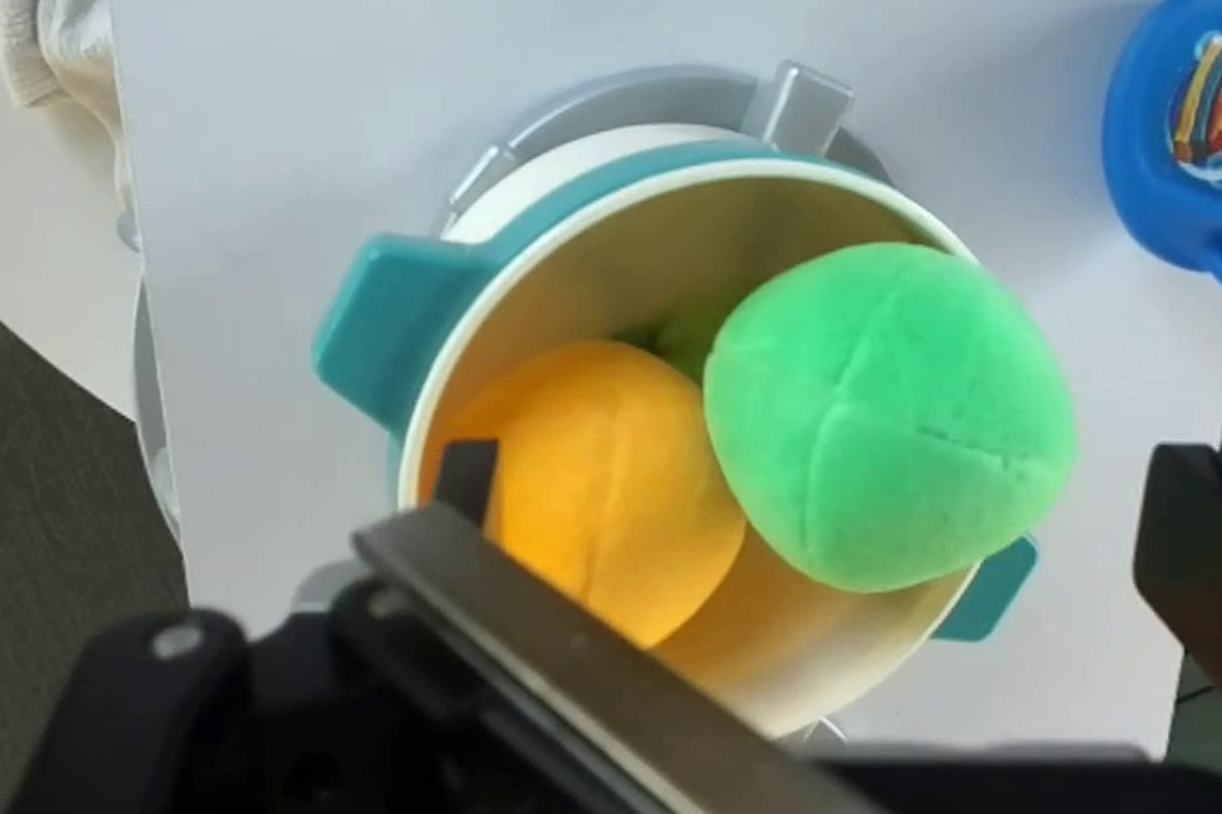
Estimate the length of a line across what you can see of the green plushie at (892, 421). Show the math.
Physical size ~ 5.8 cm
Endpoints: (820, 257), (957, 569)
Apparent size = sqrt((957 - 820)**2 + (569 - 257)**2) = 341 px
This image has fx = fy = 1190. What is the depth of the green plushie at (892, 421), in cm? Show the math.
Depth = focal length * physical size / apparent size = 1190 * 5.8 / 341 = 20.2 cm
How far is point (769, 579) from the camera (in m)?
0.256
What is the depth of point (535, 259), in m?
0.201
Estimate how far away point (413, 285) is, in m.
0.200
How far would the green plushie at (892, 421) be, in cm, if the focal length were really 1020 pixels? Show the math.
Depth = focal length * physical size / apparent size = 1020 * 5.8 / 341 = 17.3 cm
